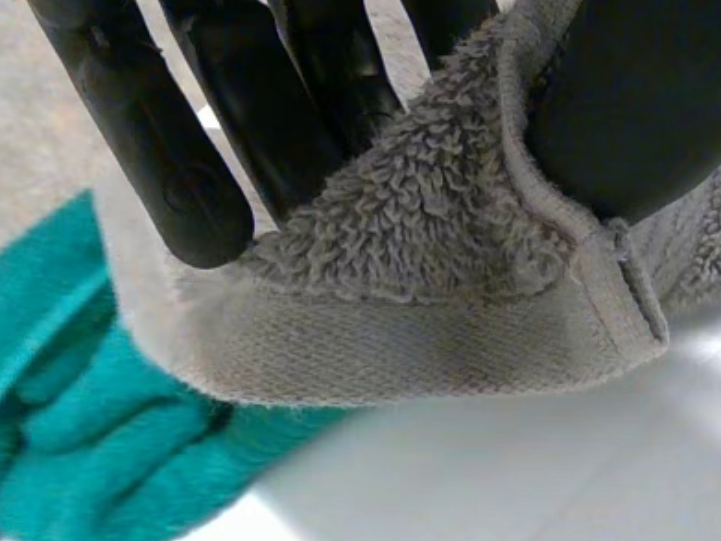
Estimate the camera's range to the surface at 661,427.
a: 14.0 cm b: 7.8 cm
-> a
Does the gap between the lens and the surface at 295,516 exceed 8 cm?
a: Yes b: No
-> a
When you look at this picture and think about how far things are from the camera, which would you say is nearer, the surface at 32,381 or the surface at 539,462?
a: the surface at 32,381 b: the surface at 539,462
-> b
Checking: how far is the surface at 657,405 from my camera right now?
a: 14.3 cm b: 7.9 cm
-> a
Depth estimate for the surface at 572,421, please.
a: 27.3 cm b: 49.1 cm c: 15.2 cm d: 88.4 cm
-> c
Please report the distance between the lens and the surface at 659,468.
a: 13.4 cm b: 7.2 cm
-> a
